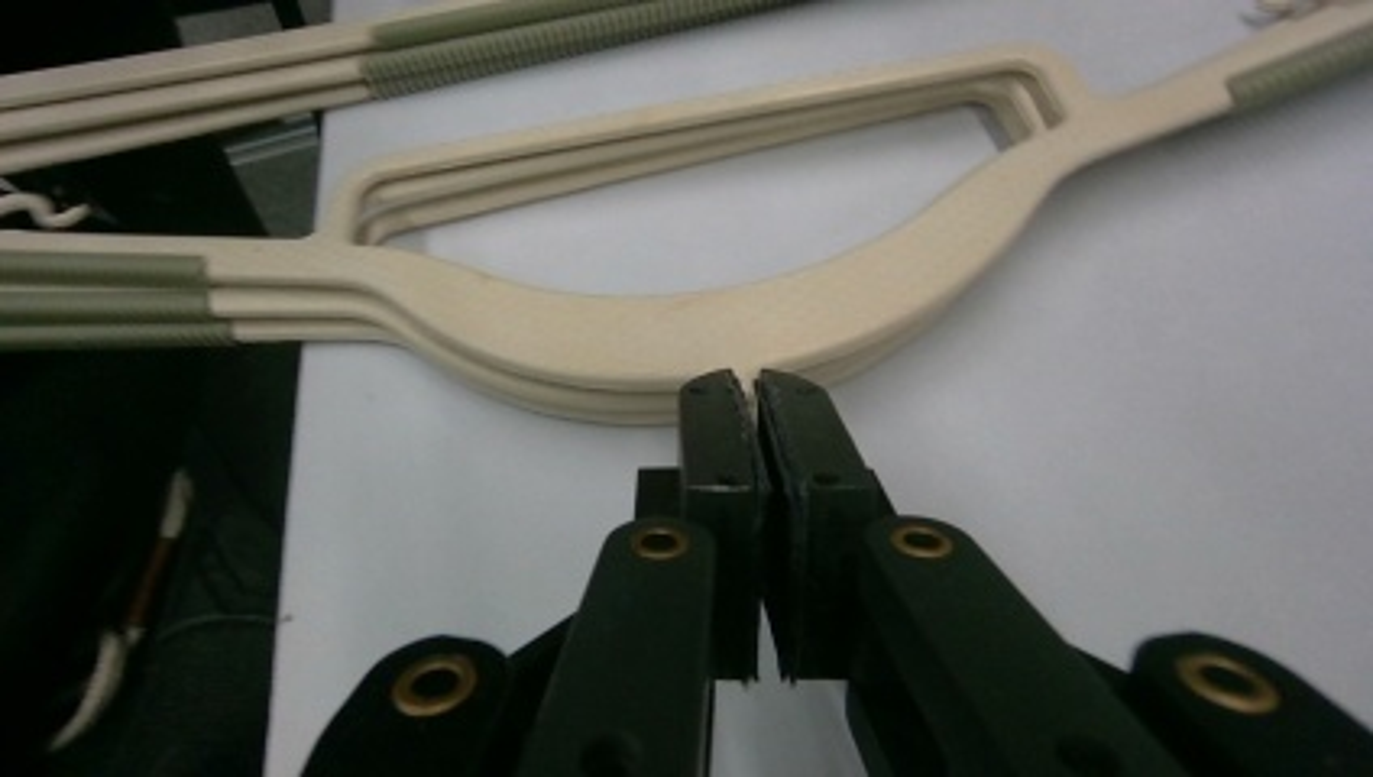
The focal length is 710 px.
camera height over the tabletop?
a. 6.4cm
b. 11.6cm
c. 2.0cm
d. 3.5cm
b. 11.6cm
